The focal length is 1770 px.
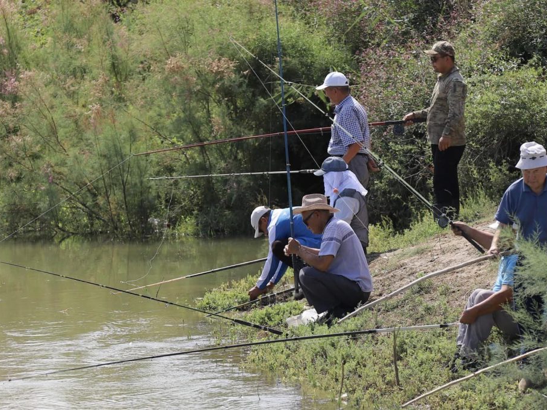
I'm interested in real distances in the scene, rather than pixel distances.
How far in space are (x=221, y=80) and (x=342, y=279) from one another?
1833cm

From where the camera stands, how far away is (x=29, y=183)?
111ft

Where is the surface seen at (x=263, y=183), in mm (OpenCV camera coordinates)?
(-189, -395, 32721)

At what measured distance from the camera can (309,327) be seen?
45.6 ft

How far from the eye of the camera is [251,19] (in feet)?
108

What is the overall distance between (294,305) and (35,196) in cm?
1778

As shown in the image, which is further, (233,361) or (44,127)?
(44,127)

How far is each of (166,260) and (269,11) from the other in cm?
811

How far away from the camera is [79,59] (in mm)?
35808

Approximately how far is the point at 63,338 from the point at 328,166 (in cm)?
299

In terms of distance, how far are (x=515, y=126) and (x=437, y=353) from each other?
1011 centimetres

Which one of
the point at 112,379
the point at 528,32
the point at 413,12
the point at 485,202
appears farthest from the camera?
the point at 413,12

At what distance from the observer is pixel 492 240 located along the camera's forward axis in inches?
457

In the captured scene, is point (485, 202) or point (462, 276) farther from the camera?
point (485, 202)

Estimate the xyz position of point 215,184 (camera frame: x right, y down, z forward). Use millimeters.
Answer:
(-1091, -388, 33070)

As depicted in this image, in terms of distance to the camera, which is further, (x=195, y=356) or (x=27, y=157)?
(x=27, y=157)

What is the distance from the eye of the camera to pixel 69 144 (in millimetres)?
33495

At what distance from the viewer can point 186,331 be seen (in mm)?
16896

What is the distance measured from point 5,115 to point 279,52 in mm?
19511

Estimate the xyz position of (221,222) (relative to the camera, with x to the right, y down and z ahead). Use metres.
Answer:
(-0.96, 0.33, 32.51)

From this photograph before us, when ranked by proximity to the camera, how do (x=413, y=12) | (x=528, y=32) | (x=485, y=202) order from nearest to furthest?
(x=485, y=202) < (x=528, y=32) < (x=413, y=12)

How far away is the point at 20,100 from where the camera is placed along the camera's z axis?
35.2 meters

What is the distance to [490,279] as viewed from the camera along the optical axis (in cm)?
1438
